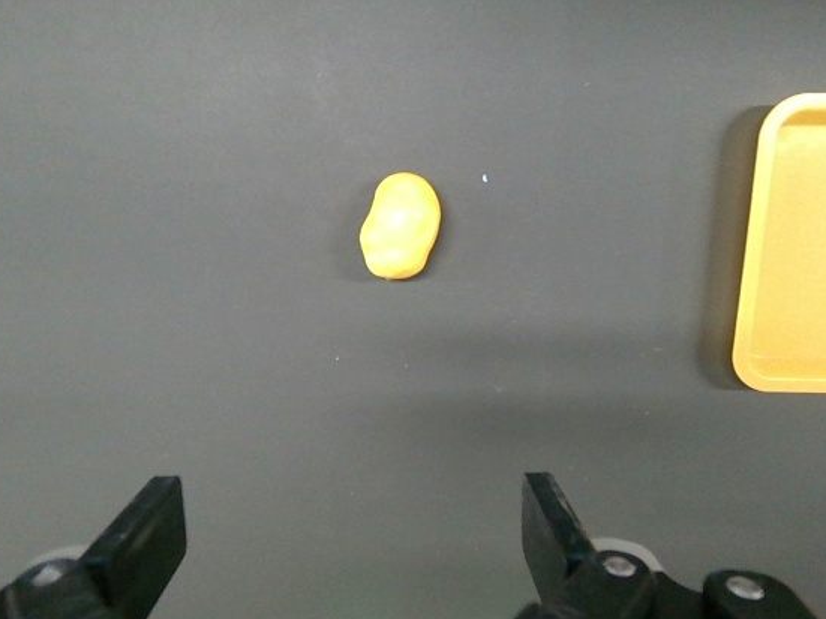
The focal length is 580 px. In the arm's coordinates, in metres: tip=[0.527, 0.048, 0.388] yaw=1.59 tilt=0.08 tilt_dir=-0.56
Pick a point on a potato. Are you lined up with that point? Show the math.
Potato: pixel (402, 225)
Where the gripper would land: (399, 292)
Error right in the picture ≈ 0.005 m
Error up in the picture ≈ 0.066 m
Picture right, in the arm's axes = (cos(yaw), sin(yaw)) = (cos(1.59), sin(1.59)) = (-0.019, 1.000)
Picture up, in the arm's axes = (-sin(yaw), cos(yaw)) = (-1.000, -0.019)
Move = error right × picture right + error up × picture up = 0.005 × (-0.019, 1.000) + 0.066 × (-1.000, -0.019) = (-0.066, 0.004) m
New position = tip + move = (0.527, 0.048) + (-0.066, 0.004) = (0.461, 0.052) m
Distance to move = √((-0.066)² + 0.004²) = 0.066 m
Lined up (within 0.02 m)? 0.066 ≥ 0.02, so no
